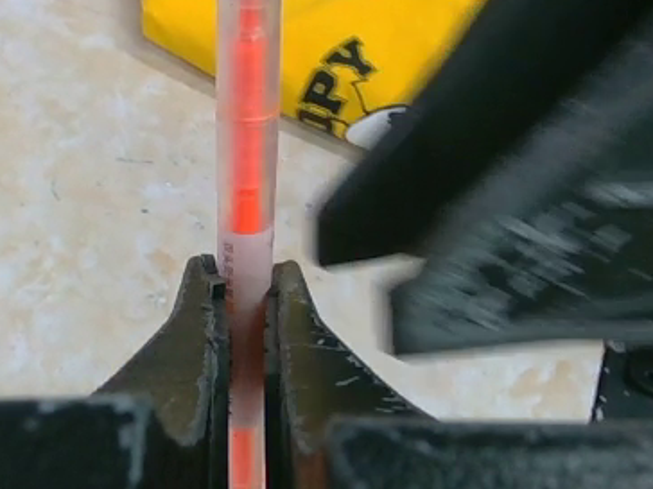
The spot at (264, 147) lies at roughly 114 mm from the camera.
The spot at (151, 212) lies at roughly 439 mm from the camera.
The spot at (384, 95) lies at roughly 473 mm from the camera.
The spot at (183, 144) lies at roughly 470 mm from the camera.
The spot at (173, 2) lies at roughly 469 mm from the camera.
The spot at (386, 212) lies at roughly 133 mm from the camera.
